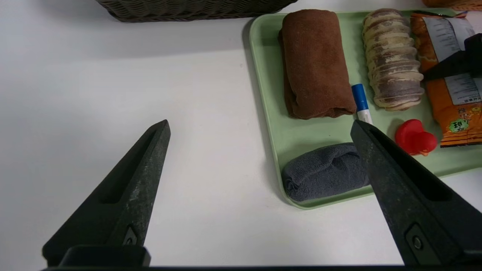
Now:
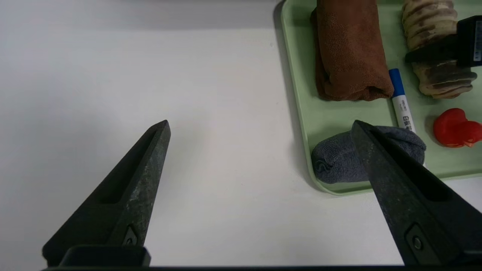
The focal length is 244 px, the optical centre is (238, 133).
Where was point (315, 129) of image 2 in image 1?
[285, 147]
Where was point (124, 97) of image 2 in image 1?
[98, 128]
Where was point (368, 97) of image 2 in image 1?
[334, 114]
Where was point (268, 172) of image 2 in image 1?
[241, 191]
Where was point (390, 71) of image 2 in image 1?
[353, 88]
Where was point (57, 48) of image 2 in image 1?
[24, 81]
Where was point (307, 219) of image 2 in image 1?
[279, 232]
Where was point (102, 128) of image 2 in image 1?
[77, 160]
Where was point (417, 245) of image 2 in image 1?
on the gripper
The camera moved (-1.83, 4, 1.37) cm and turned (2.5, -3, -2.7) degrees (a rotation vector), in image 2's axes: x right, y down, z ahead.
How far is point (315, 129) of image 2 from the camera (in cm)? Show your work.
In image 1: (285, 147)
Lens distortion: small
Corrected for the turn = (285, 147) rotated by (-2.5, 3, 2.7) degrees = (298, 160)
Parallax in y = 160 - 129 = 31 px
Pixels from centre = 160 - 133 = 27 px
Depth = (focal length · move down - pixels from centre · move ahead) / parallax = (244 · 4 - 27 · 1.37) / 31 = (976 - 36.99) / 31 = 939.01 / 31 = 30.3 cm
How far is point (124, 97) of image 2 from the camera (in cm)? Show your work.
In image 1: (98, 128)
Lens distortion: small
Corrected for the turn = (98, 128) rotated by (-2.5, 3, 2.7) degrees = (115, 133)
Parallax in y = 133 - 97 = 36 px
Pixels from centre = 133 - 133 = 0 px
Depth = (focal length · move down - pixels from centre · move ahead) / parallax = (244 · 4 - 0 · 1.37) / 36 = (976 - 0) / 36 = 976 / 36 = 27.1 cm
